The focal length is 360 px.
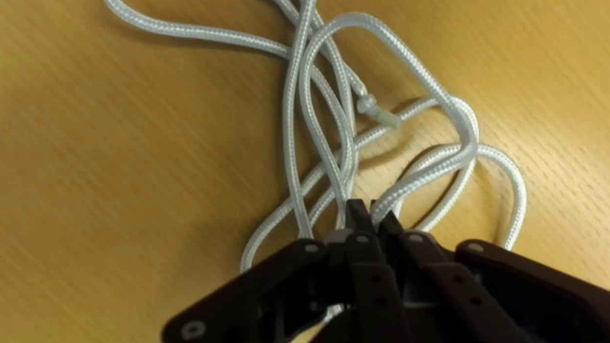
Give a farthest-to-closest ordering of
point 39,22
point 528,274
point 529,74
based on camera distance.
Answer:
point 529,74 → point 39,22 → point 528,274

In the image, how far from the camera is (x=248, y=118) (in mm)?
193

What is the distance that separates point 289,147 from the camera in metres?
0.19

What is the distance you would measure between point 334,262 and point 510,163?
13.2 cm

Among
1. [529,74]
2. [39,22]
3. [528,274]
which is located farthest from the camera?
[529,74]

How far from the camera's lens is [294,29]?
0.630 feet

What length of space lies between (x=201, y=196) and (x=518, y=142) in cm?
18.1

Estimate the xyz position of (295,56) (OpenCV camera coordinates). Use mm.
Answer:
(-5, -58, 181)

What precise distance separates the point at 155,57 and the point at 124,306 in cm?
13.3

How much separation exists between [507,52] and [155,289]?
0.767 ft

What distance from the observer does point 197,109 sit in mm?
190

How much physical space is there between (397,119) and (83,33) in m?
0.17

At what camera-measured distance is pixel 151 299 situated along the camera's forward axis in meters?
0.19

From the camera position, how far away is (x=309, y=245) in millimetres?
120

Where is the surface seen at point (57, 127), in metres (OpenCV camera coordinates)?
(-0.126, -0.023, 0.183)

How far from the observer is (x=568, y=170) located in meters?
0.21

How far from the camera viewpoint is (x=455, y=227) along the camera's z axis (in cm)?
20.9

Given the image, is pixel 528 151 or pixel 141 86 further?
pixel 528 151

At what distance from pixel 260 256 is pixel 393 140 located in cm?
9.8

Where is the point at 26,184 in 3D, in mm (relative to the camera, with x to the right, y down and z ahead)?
(-142, 7, 183)

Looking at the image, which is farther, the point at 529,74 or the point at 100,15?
the point at 529,74

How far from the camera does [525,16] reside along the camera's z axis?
203 millimetres

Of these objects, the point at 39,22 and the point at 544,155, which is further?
the point at 544,155
